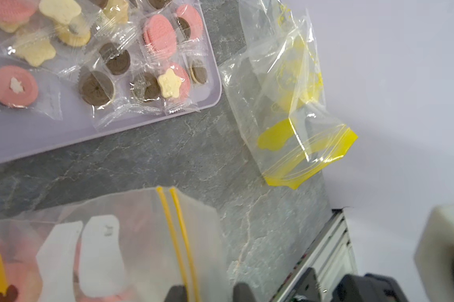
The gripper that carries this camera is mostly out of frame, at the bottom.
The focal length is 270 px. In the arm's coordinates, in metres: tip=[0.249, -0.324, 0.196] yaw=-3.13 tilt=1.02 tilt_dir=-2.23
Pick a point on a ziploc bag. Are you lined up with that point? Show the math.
Ziploc bag: pixel (297, 138)
Spot straight below the gripper: (204, 300)
Error right in the picture ~ 0.268 m
Error up in the picture ~ 0.134 m
Picture right, in the arm's axes = (cos(yaw), sin(yaw)) = (cos(-3.13), sin(-3.13)) = (-1.000, -0.012)
Picture up, in the arm's axes = (-sin(yaw), cos(yaw)) = (0.012, -1.000)
Move = error right * picture right + error up * picture up = 0.268 * (-1.000, -0.012) + 0.134 * (0.012, -1.000) = (-0.266, -0.137) m
New position = tip + move = (0.249, -0.324) + (-0.266, -0.137) = (-0.017, -0.461) m
Distance to move = sqrt((-0.266)**2 + (-0.137)**2) = 0.299 m
Lined up (within 0.02 m)? 0.299 >= 0.02, so no
